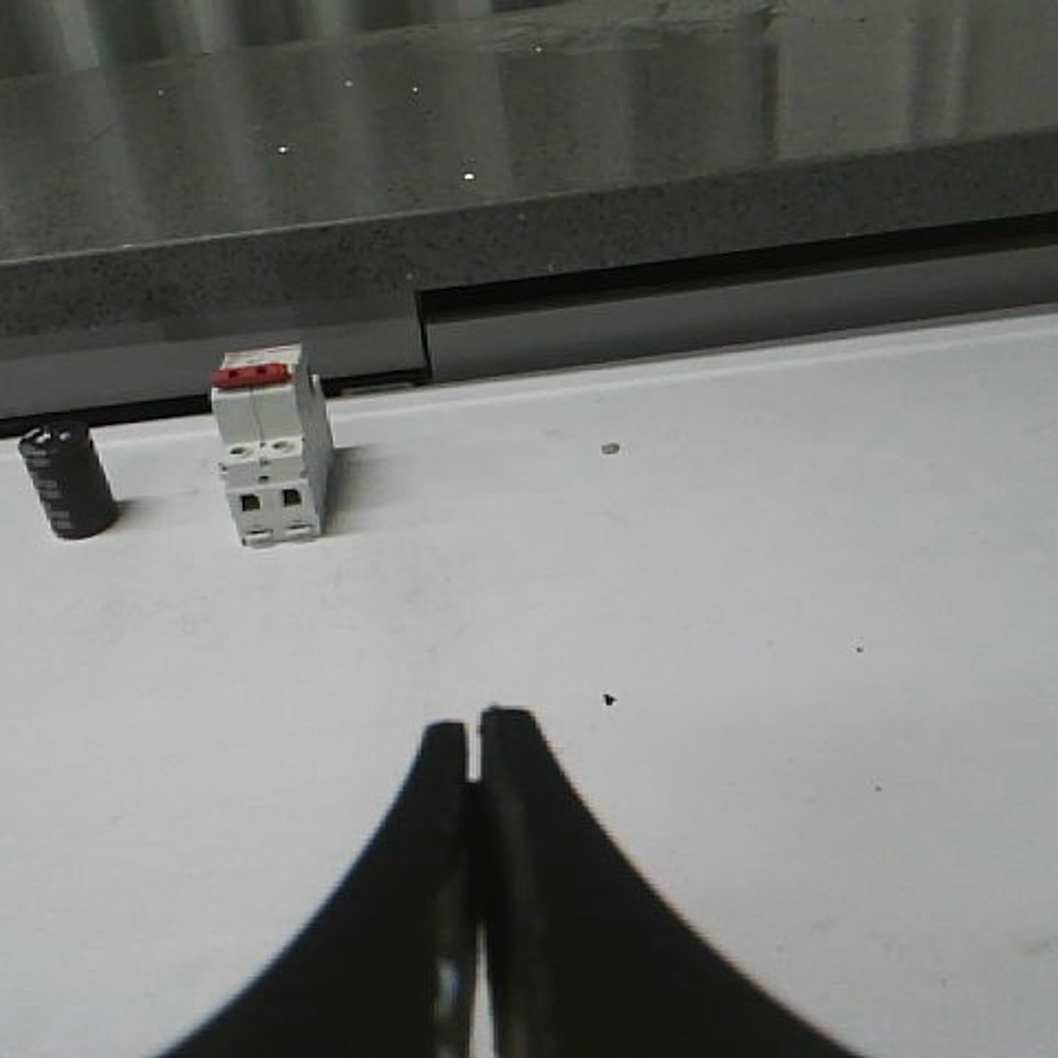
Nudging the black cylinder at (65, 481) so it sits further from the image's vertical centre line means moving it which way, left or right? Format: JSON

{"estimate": "left"}

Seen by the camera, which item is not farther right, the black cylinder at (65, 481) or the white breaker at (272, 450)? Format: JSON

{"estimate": "the black cylinder"}

